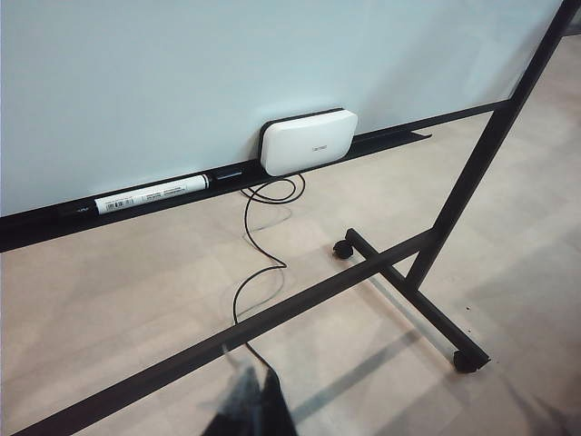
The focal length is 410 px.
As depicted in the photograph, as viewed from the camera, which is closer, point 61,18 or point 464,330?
point 61,18

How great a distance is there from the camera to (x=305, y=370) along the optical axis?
1.021 m

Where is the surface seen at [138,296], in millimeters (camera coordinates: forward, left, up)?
(1106, 427, -207)

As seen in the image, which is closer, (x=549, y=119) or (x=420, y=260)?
(x=420, y=260)

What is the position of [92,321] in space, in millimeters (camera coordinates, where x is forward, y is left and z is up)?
(1030, 513, -254)

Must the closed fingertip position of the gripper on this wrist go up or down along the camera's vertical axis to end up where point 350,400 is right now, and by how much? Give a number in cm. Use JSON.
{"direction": "down", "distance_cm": 39.2}

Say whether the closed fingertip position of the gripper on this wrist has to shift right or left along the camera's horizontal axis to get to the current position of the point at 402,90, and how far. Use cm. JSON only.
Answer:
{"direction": "right", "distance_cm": 15.0}

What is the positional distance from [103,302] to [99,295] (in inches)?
1.12

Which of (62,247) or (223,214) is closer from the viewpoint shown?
(62,247)

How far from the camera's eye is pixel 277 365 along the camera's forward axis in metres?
1.020

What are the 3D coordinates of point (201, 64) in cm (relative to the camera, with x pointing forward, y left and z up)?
(36.3, 8.5, 13.5)

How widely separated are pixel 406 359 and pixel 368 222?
546 mm

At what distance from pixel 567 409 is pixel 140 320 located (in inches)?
43.96

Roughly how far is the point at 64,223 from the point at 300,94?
0.265 m

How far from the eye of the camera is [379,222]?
1.514 meters

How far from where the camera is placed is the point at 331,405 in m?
0.965

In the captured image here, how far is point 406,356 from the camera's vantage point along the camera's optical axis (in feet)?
3.595

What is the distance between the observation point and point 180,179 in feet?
1.379

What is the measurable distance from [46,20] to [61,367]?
2.901 feet

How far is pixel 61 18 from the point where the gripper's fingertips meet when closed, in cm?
29.7

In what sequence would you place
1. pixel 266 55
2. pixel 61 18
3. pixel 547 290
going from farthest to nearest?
pixel 547 290 > pixel 266 55 > pixel 61 18

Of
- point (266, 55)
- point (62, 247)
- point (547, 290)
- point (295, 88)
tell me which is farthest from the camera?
point (547, 290)

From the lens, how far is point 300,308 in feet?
2.544

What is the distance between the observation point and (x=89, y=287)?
1099 mm

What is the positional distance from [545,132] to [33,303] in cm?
254.4

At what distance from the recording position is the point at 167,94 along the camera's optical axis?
361 mm

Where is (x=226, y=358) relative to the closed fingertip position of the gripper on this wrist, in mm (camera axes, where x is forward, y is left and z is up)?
(920, 167, -304)
